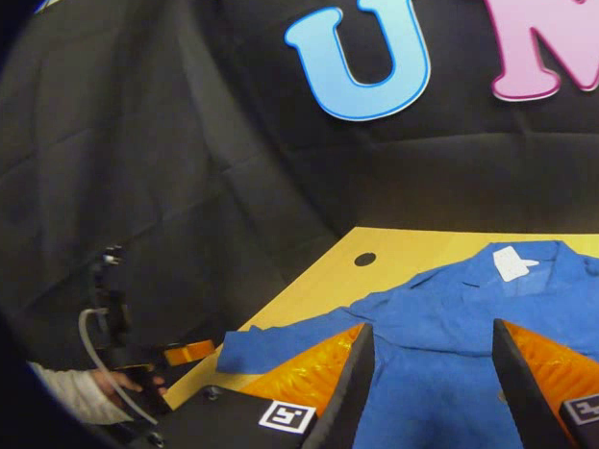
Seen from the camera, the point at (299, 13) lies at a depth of 542 mm.
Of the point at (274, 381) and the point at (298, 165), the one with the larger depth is the point at (298, 165).
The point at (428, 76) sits 452 mm from the camera.
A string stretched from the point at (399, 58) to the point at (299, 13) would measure 281 mm.
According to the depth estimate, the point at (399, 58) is 465 mm from the camera.
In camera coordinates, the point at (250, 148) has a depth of 904 mm.
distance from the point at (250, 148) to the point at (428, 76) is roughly 585 mm
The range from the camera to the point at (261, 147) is 904 mm.
